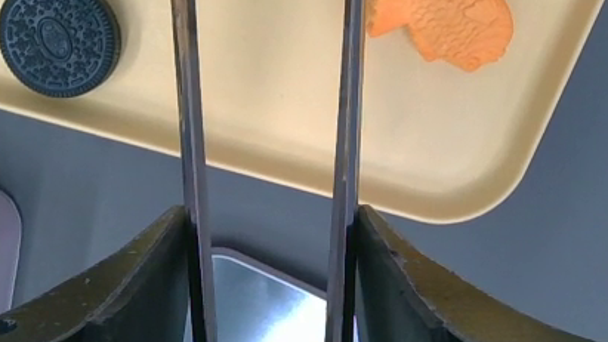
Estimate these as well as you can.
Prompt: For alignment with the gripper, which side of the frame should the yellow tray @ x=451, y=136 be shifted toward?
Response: left

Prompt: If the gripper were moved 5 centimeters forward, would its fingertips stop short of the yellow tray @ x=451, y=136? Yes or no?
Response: Yes

